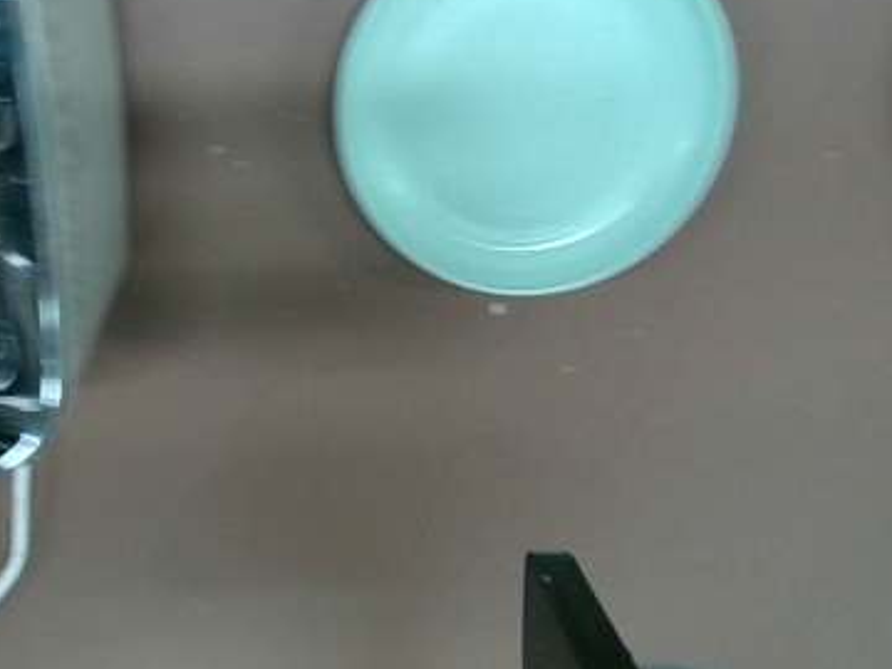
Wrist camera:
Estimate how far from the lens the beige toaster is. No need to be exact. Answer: 347mm
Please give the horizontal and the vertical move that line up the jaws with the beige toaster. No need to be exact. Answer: 78mm to the left and 86mm up
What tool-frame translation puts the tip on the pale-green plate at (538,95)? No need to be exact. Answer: 131mm to the right, 93mm up and 343mm forward
